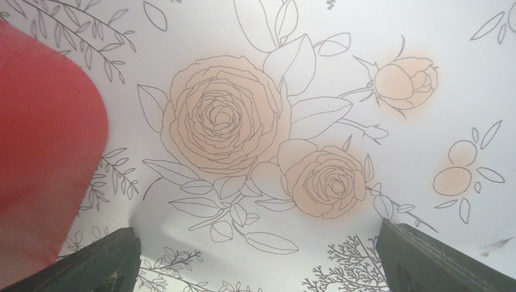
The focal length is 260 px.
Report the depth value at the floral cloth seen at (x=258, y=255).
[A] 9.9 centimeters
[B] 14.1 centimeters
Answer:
[A]
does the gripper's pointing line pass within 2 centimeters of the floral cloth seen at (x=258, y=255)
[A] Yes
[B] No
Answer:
[A]
